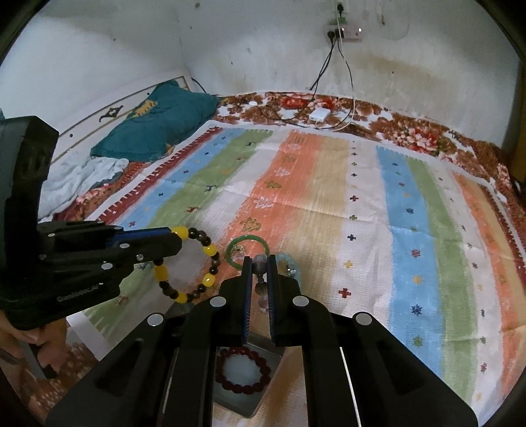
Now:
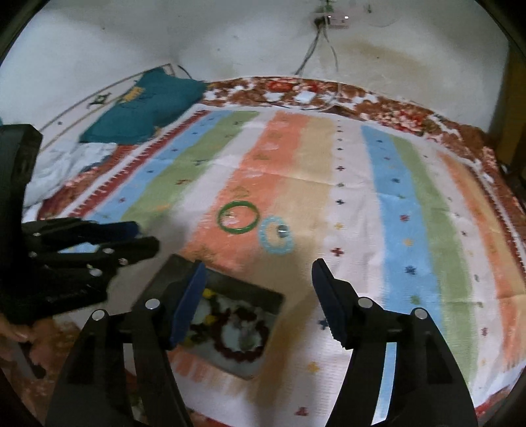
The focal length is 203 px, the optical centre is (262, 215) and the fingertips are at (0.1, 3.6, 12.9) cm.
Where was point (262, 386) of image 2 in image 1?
[261, 419]
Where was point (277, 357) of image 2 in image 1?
[277, 395]
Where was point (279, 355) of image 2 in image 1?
[279, 393]
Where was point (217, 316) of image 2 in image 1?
[220, 351]
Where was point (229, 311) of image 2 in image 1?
[232, 348]
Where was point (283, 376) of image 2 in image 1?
[282, 412]
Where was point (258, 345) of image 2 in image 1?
[258, 381]
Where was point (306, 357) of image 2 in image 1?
[303, 396]
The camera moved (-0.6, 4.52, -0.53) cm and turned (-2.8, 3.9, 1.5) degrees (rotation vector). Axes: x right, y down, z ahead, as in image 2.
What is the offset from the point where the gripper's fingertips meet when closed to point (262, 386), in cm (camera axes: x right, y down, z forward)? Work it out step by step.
Same point in image 1: (261, 419)
Lens distortion: too large to triangulate
Depth ≈ 16.3 cm
Right of the camera ≈ 0.0 cm
Down from the camera ≈ 18.8 cm
From the fingertips = (right, down, depth) - fingertips = (0.0, 18.8, 16.3) - (0.1, 3.6, 12.9) = (-0.1, 15.2, 3.4) cm
Between the fingers? no
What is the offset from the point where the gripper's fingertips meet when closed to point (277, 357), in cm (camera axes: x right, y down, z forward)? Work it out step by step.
Same point in image 1: (277, 395)
Lens distortion: too large to triangulate
Depth ≈ 18.8 cm
Right of the camera ≈ 1.7 cm
Down from the camera ≈ 16.2 cm
From the fingertips = (right, down, depth) - fingertips = (1.7, 16.2, 18.8) - (0.1, 3.6, 12.9) = (1.6, 12.6, 5.9) cm
Between the fingers? no
